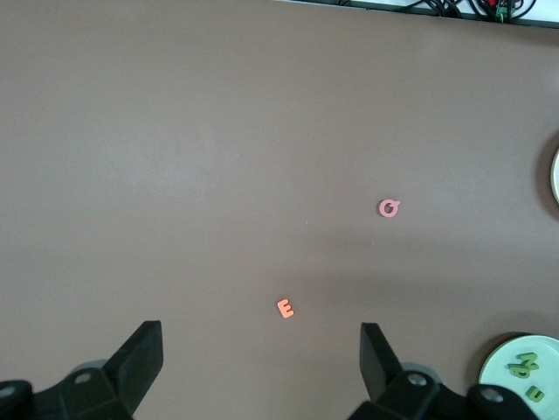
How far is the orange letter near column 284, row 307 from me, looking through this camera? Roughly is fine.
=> The orange letter near column 284, row 307 has a depth from the camera of 62 cm.
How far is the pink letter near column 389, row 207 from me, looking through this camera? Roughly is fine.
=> The pink letter near column 389, row 207 has a depth from the camera of 62 cm.
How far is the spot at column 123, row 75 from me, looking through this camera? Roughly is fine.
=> The spot at column 123, row 75 has a depth from the camera of 60 cm.
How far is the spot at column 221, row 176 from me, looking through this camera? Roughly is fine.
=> The spot at column 221, row 176 has a depth from the camera of 61 cm.
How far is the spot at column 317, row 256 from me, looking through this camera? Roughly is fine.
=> The spot at column 317, row 256 has a depth from the camera of 62 cm.
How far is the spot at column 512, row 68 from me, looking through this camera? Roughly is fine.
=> The spot at column 512, row 68 has a depth from the camera of 61 cm.
